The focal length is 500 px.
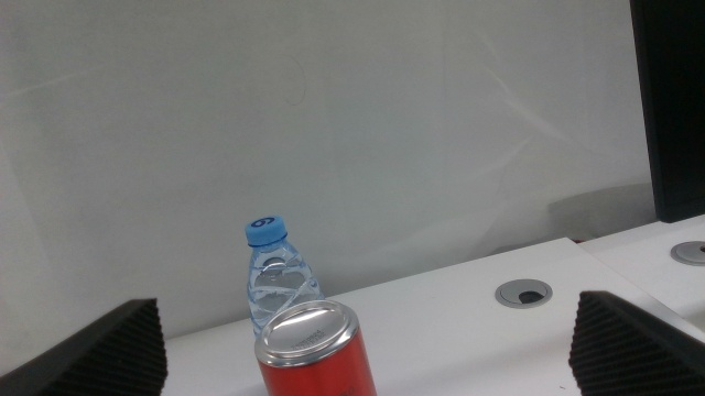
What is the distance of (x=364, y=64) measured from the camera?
0.558m

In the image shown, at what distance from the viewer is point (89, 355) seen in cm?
9.0

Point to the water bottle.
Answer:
(277,279)

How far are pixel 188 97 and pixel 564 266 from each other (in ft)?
1.476

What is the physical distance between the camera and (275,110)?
0.552 m

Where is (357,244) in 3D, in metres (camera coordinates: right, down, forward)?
(0.006, 0.057, 0.612)

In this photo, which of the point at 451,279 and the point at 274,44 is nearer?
the point at 274,44

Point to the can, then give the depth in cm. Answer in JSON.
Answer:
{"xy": [314, 352], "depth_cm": 28.8}

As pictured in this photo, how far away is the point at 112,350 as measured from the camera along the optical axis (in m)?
0.097

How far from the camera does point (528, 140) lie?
62.9cm

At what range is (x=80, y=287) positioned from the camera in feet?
1.852

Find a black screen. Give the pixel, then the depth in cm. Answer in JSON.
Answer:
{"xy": [666, 110], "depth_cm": 39.2}

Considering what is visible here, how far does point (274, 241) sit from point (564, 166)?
0.431 m

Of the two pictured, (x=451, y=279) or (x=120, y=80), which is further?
(x=451, y=279)

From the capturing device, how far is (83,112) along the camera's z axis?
1.704ft

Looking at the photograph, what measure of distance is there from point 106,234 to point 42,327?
132 mm

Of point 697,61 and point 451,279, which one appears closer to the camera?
point 697,61

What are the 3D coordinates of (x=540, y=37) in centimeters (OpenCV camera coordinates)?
(22.3, -19.1, 59.6)

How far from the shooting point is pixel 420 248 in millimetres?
632

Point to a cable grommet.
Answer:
(525, 290)

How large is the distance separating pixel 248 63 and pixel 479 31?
0.873ft
